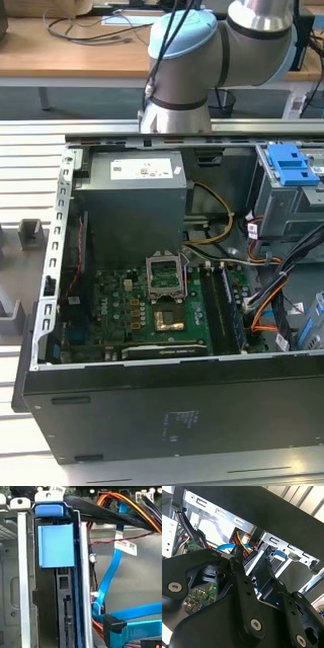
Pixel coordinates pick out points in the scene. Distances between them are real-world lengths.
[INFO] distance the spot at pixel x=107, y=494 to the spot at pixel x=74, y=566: 13.3 cm
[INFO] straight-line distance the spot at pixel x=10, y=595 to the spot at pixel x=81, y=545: 17.1 cm
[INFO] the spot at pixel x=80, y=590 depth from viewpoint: 20.4 cm
